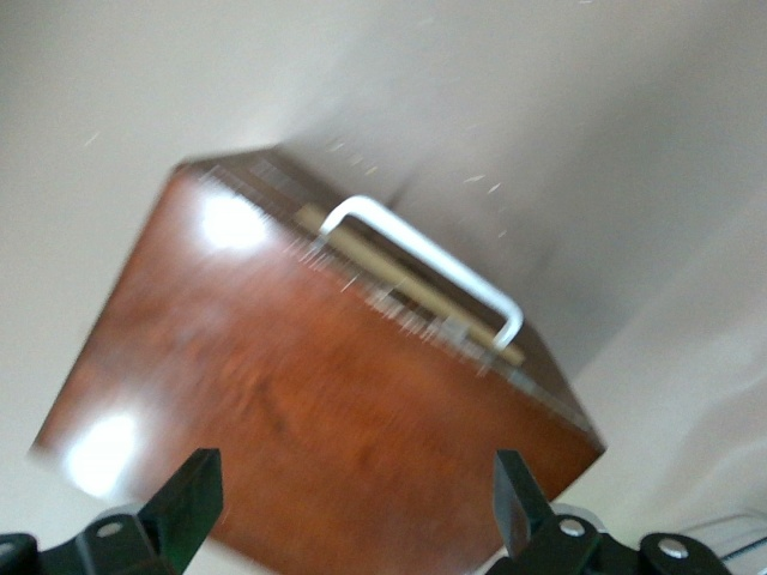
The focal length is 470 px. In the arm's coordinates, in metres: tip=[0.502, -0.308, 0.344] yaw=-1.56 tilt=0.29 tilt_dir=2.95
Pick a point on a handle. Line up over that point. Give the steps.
Handle: pixel (361, 206)
Going straight down, the gripper lands at: (383, 310)
Error right in the picture ≈ -0.021 m
Error up in the picture ≈ 0.050 m
Picture right, in the arm's axes = (cos(yaw), sin(yaw)) = (cos(-1.56), sin(-1.56)) = (0.011, -1.000)
Picture up, in the arm's axes = (-sin(yaw), cos(yaw)) = (1.000, 0.011)
Move = error right * picture right + error up * picture up = -0.021 * (0.011, -1.000) + 0.050 * (1.000, 0.011) = (0.050, 0.022) m
Target = tip + move = (0.502, -0.308) + (0.050, 0.022) = (0.552, -0.286) m
Length of the move = sqrt(0.050^2 + 0.022^2) = 0.055 m
Lined up already (within 0.02 m)? 0.055 >= 0.02, so no
